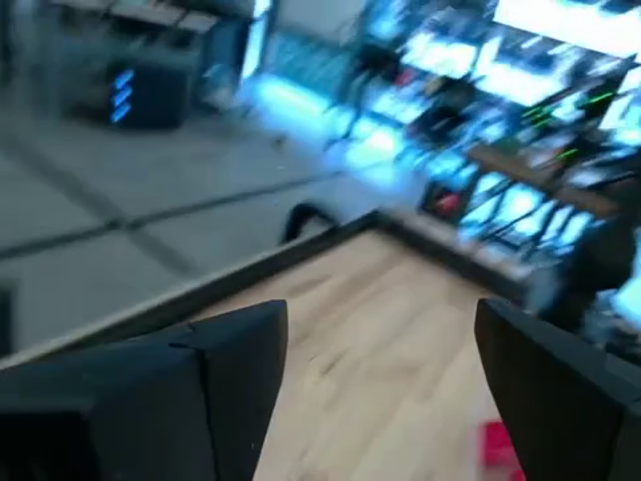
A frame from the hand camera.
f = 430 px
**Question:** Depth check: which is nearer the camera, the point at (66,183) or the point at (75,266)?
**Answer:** point at (75,266)

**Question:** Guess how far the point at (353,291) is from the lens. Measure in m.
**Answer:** 0.61

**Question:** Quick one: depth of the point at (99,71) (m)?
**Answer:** 3.17

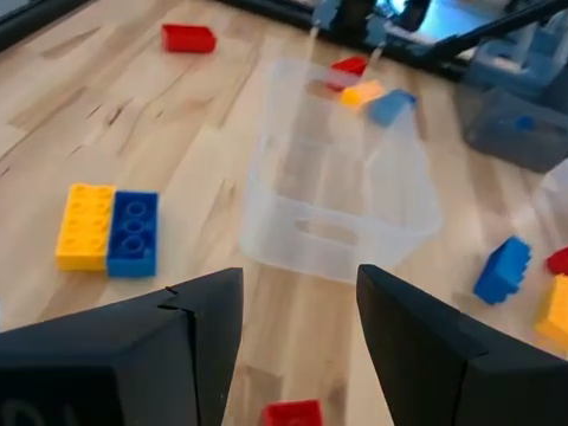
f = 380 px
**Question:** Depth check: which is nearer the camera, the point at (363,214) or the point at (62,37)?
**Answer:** point at (363,214)

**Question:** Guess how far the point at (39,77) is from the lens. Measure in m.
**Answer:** 0.38

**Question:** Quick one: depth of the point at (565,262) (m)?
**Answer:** 0.38

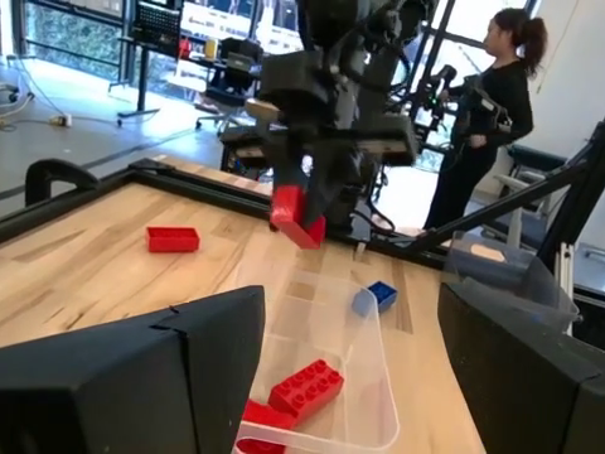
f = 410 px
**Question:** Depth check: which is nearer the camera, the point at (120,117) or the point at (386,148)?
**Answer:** point at (386,148)

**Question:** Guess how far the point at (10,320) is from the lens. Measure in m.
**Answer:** 0.37

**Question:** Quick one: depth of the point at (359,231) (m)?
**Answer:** 0.71

